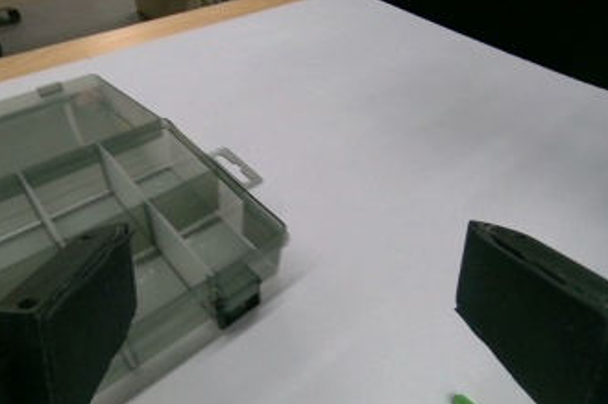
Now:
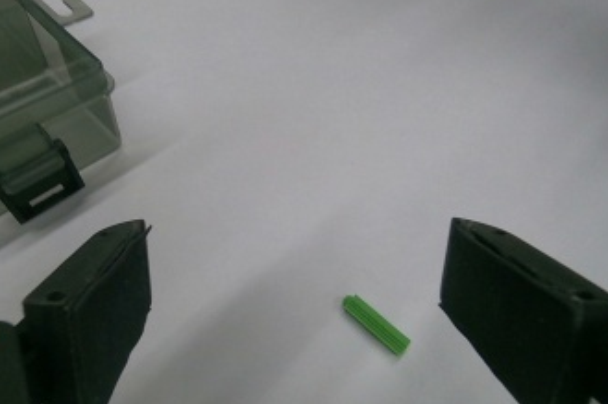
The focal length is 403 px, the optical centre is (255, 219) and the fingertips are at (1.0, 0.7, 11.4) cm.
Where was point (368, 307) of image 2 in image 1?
out of view
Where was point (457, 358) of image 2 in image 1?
out of view
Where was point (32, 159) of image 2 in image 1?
[242, 288]
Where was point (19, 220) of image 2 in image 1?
[221, 327]
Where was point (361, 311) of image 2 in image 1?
out of view
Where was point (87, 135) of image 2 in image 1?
[266, 269]
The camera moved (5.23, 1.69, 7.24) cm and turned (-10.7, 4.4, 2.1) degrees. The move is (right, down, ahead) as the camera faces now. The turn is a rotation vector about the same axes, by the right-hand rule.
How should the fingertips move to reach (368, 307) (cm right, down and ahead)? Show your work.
In image 1: out of view, so can't triangulate
Depth: about 13.9 cm
Right of the camera = (x - centre x) * depth / focal length = (368 - 255) * 13.9 / 403 = 3.9 cm
Down from the camera = (y - centre y) * depth / focal length = (307 - 219) * 13.9 / 403 = 3.0 cm
Offset = (right, down, depth) - fingertips = (3.9, 3.0, 13.9) - (1.0, 0.7, 11.4) = (2.9, 2.3, 2.5) cm
Would closing now pinch that exact spot? no
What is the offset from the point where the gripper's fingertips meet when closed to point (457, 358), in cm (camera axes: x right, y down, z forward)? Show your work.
In image 1: out of view, so can't triangulate
Depth: about 13.7 cm
Right of the camera = (x - centre x) * depth / focal length = (457 - 255) * 13.7 / 403 = 6.9 cm
Down from the camera = (y - centre y) * depth / focal length = (358 - 219) * 13.7 / 403 = 4.7 cm
Offset = (right, down, depth) - fingertips = (6.9, 4.7, 13.7) - (1.0, 0.7, 11.4) = (5.9, 4.0, 2.3) cm
Would closing now pinch that exact spot? no
